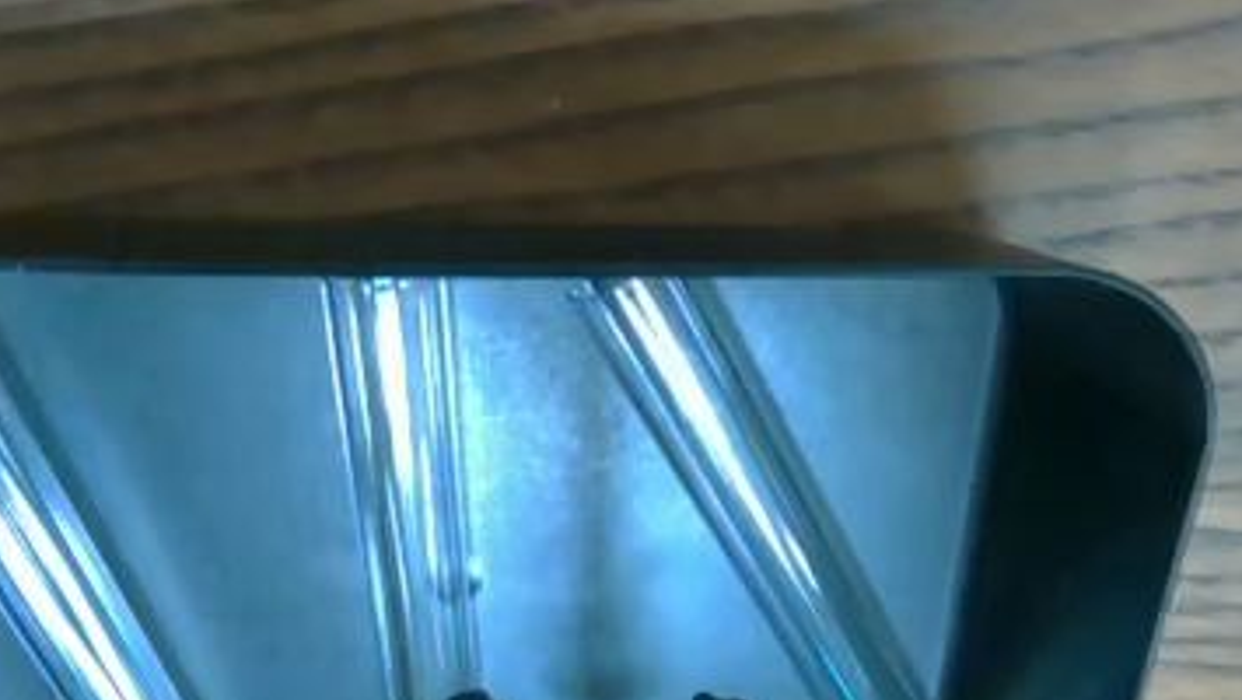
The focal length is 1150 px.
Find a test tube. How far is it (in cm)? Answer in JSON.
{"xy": [655, 316], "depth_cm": 16.6}
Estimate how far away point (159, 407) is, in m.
0.171
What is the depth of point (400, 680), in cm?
19.1
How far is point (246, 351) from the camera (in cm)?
16.7
